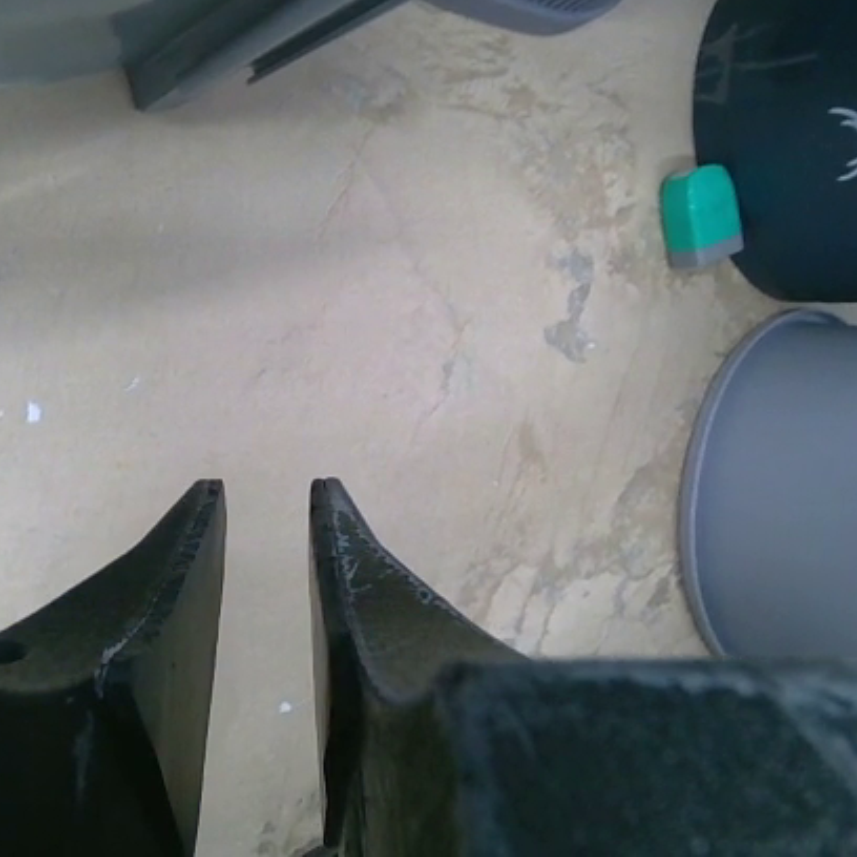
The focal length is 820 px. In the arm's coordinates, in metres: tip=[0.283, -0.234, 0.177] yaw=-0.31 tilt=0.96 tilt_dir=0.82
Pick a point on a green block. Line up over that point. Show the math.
Green block: at (702, 217)
Spot straight below the gripper: (46, 431)
Error right in the image: about 0.344 m
Error up in the image: about 0.103 m
Image right, in the arm's axes = (cos(yaw), sin(yaw)) = (cos(-0.31), sin(-0.31)) = (0.952, -0.305)
Image up, in the arm's axes = (-sin(yaw), cos(yaw)) = (0.305, 0.952)
Move = error right * image right + error up * image up = 0.344 * (0.952, -0.305) + 0.103 * (0.305, 0.952) = (0.359, -0.007) m
Goal = tip + move = (0.283, -0.234) + (0.359, -0.007) = (0.642, -0.241) m
Length of the move = sqrt(0.359^2 + (-0.007)^2) = 0.359 m
Lined up before moving (within 0.02 m)? 0.359 >= 0.02, so no
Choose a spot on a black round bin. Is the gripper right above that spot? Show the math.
Black round bin: at (837, 53)
Spot straight below the gripper: (46, 431)
Error right in the image: about 0.363 m
Error up in the image: about 0.177 m
Image right, in the arm's axes = (cos(yaw), sin(yaw)) = (cos(-0.31), sin(-0.31)) = (0.952, -0.305)
Image up, in the arm's axes = (-sin(yaw), cos(yaw)) = (0.305, 0.952)
Move = error right * image right + error up * image up = 0.363 * (0.952, -0.305) + 0.177 * (0.305, 0.952) = (0.400, 0.058) m
Goal = tip + move = (0.283, -0.234) + (0.400, 0.058) = (0.683, -0.176) m
Length of the move = sqrt(0.400^2 + 0.058^2) = 0.404 m
Lined up (within 0.02 m)? 0.404 >= 0.02, so no
